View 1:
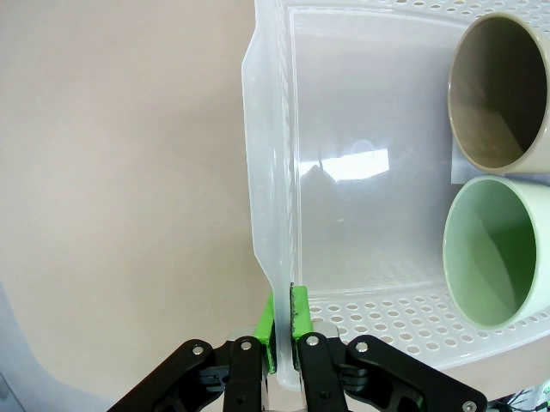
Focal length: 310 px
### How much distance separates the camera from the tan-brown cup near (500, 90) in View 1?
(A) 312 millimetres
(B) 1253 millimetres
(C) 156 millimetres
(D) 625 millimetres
C

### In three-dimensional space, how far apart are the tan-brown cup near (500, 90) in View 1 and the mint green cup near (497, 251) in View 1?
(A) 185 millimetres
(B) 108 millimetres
B

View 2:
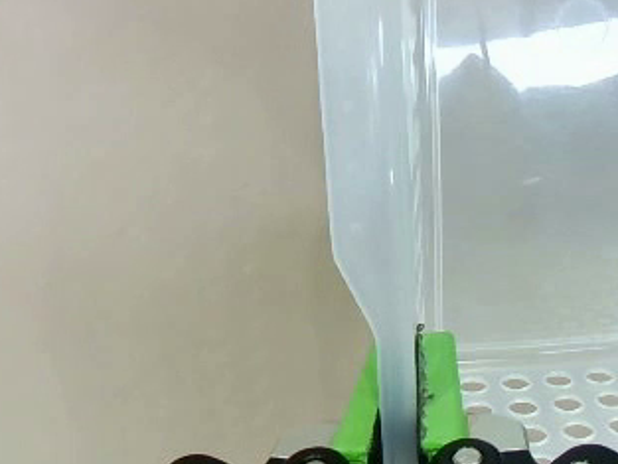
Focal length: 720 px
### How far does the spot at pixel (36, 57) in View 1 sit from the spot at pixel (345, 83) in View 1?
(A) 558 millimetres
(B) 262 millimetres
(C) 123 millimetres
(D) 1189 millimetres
B

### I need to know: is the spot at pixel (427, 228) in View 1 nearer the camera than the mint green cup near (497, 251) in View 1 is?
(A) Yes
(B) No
B

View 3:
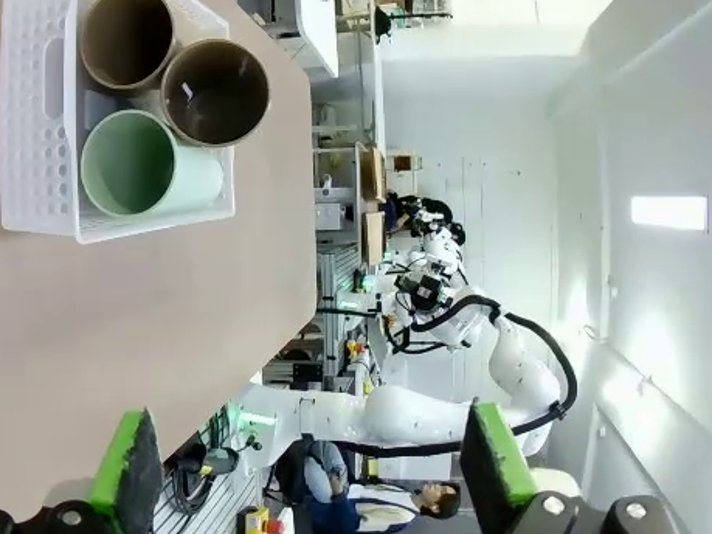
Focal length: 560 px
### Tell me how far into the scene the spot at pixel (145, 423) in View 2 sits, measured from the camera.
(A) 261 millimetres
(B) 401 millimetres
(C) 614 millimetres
A

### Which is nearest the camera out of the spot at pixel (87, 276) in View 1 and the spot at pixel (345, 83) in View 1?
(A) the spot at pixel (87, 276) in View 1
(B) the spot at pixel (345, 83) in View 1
B

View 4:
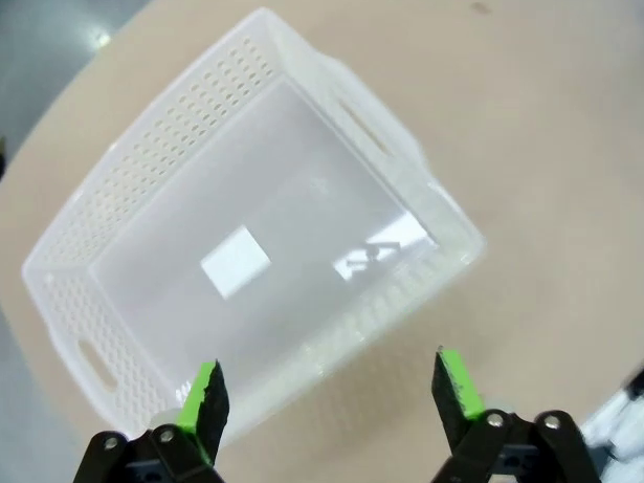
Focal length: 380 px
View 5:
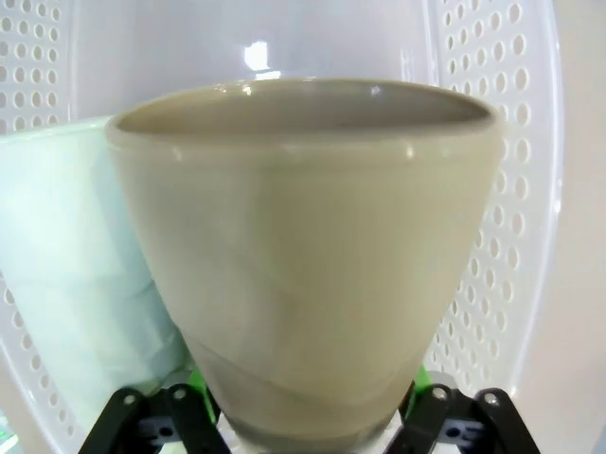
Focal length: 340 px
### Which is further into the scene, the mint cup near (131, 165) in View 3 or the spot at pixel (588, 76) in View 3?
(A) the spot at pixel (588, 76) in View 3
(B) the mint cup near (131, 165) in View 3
A

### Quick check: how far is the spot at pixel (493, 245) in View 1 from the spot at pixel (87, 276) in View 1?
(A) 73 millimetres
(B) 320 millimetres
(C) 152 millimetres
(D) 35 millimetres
B

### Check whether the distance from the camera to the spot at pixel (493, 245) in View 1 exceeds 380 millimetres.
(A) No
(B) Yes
A

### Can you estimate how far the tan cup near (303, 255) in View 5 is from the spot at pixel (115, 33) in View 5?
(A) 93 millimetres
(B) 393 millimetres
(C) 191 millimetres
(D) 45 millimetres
C

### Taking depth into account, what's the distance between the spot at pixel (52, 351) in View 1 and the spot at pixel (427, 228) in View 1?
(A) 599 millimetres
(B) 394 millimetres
B

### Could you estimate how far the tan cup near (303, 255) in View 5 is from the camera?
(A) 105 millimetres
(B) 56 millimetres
B

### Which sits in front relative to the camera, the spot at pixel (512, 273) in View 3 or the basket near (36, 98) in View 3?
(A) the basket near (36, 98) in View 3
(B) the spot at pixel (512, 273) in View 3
A

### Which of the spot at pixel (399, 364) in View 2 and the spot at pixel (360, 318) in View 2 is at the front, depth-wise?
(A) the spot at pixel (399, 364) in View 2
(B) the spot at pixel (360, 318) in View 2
A

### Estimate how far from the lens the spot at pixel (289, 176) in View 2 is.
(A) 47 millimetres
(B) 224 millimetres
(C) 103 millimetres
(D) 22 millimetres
B

